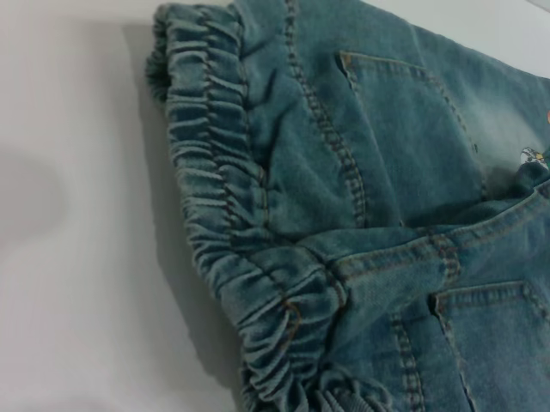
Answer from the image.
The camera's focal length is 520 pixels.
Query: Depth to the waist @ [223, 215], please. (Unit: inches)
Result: 8.8 inches.
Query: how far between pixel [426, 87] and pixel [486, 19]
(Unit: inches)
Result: 7.6 inches.
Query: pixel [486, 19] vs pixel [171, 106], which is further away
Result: Pixel [486, 19].
